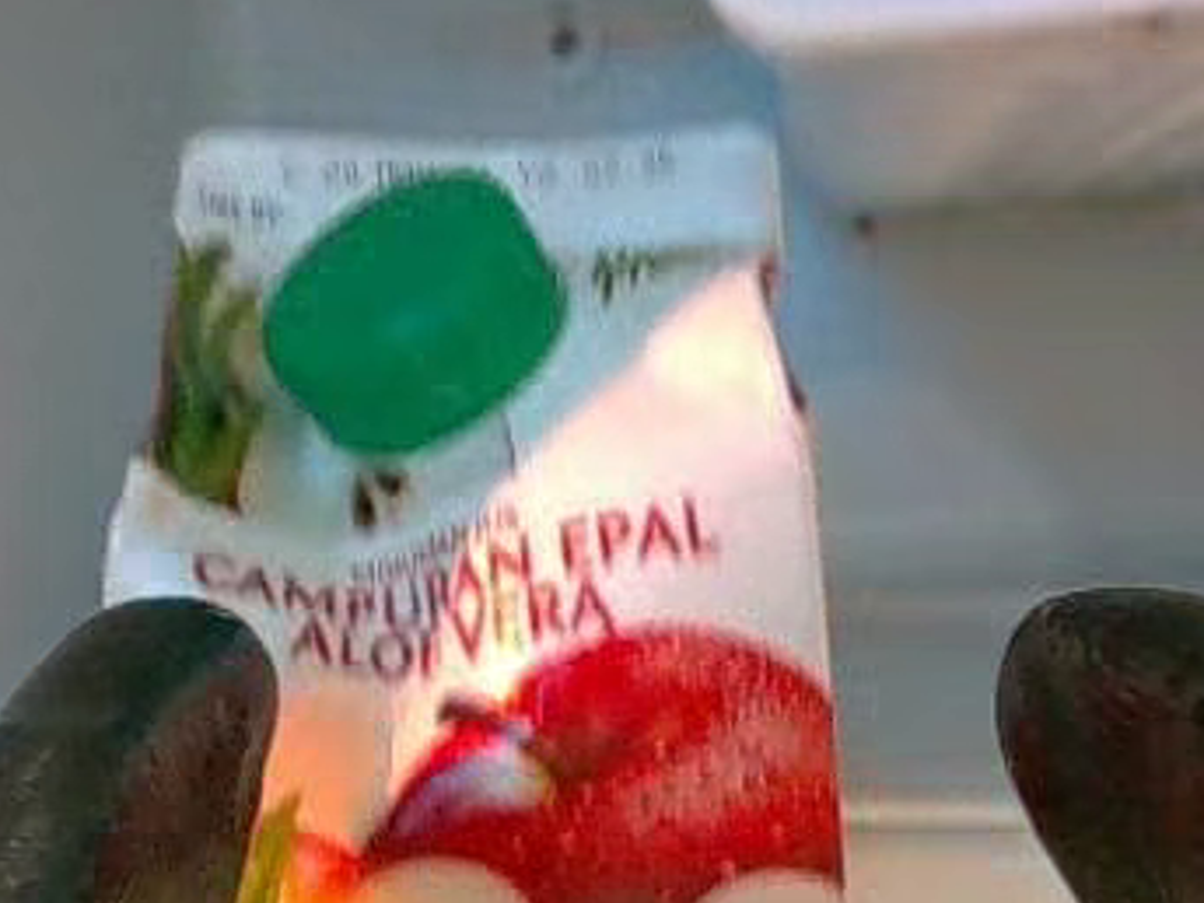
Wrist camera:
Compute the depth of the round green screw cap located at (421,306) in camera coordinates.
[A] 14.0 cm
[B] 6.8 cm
[A]

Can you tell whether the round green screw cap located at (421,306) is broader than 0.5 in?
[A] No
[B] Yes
[B]

